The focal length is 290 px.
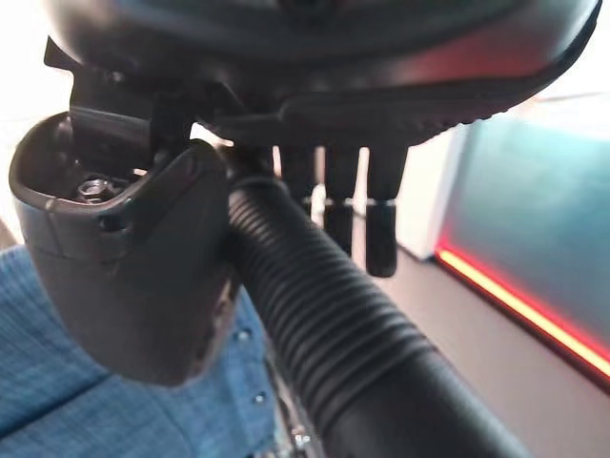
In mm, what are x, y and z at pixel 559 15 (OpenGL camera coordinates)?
(44, 38, -47)

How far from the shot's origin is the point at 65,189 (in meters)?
0.060

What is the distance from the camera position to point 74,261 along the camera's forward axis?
0.062 metres

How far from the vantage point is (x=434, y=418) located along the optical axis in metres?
0.050

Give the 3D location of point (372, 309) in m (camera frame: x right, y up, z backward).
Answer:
(0.015, -0.015, -0.062)

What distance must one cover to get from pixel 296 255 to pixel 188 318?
1.35 inches

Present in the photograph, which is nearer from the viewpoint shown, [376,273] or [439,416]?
[439,416]

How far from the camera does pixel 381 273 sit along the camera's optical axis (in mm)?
134

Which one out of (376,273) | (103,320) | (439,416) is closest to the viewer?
(439,416)

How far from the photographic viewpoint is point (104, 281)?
0.211 feet

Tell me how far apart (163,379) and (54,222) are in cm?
5.1

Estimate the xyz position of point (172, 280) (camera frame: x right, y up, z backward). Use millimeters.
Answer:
(-32, -10, -70)

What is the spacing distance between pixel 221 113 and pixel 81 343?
0.235 feet

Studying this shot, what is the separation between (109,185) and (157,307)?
0.100 feet

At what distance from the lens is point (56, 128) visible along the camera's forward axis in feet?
0.200

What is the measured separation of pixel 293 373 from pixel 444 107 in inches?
2.59

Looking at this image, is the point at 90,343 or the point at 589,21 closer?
the point at 589,21

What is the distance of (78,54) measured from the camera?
0.160 ft

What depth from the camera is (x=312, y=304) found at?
0.064 metres

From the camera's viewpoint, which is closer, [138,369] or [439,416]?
[439,416]

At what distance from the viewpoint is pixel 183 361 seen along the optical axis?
8.2 cm

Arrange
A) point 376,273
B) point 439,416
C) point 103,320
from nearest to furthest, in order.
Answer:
point 439,416, point 103,320, point 376,273

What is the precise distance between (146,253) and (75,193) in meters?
0.019
